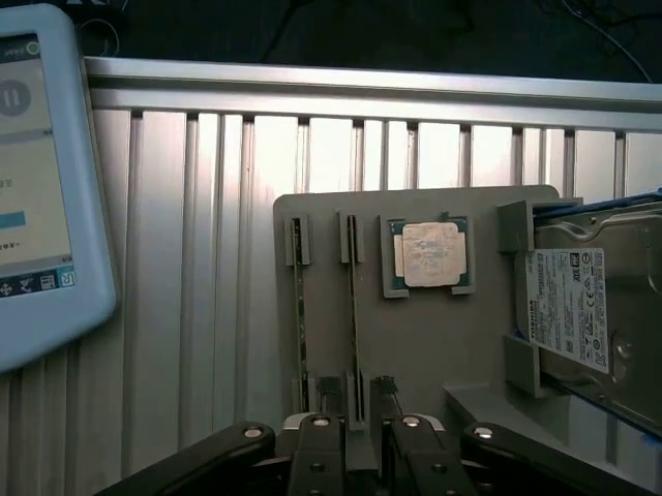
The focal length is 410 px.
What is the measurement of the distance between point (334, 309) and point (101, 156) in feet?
0.650

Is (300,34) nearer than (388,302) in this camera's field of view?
No

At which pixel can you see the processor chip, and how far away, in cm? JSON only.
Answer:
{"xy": [432, 254], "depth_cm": 27.6}

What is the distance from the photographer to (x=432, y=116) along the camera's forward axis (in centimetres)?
30.0

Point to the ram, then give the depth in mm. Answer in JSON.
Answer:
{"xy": [354, 310], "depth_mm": 262}

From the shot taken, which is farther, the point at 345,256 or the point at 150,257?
the point at 150,257

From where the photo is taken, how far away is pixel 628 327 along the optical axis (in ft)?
0.598

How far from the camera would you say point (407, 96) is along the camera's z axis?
0.986ft

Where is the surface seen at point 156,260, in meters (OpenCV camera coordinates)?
(-0.123, 0.006, 0.290)

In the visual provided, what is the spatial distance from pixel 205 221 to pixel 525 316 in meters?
0.231

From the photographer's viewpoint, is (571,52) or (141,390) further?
(571,52)

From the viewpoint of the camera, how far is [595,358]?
0.205 metres

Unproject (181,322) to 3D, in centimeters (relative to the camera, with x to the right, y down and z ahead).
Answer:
(-10.6, 5.0, 29.0)

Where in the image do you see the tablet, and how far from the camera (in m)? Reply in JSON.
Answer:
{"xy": [42, 175], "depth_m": 0.256}

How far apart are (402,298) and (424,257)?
0.034 metres

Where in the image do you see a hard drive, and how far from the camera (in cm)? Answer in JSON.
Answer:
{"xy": [579, 310], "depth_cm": 21.5}

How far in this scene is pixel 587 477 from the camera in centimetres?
8.2

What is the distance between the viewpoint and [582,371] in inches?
8.48

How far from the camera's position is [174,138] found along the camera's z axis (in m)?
0.292

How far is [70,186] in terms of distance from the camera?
10.05 inches

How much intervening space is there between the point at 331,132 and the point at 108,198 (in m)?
0.167
